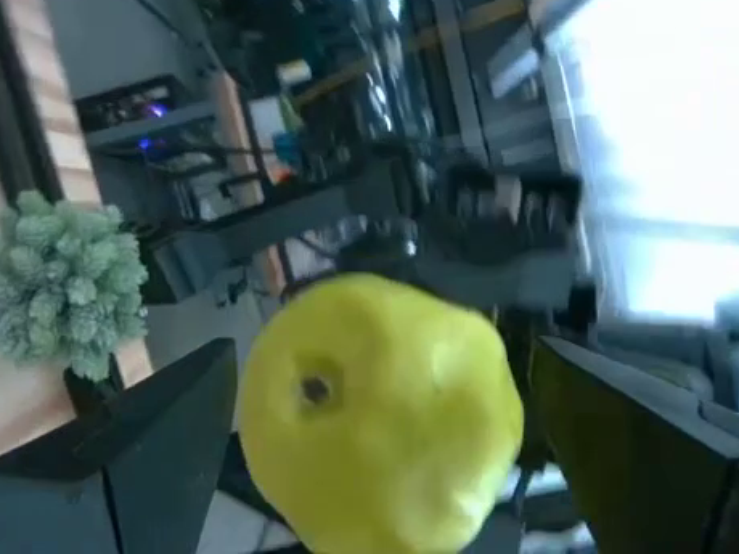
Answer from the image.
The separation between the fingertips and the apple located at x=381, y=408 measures 1.4 cm.
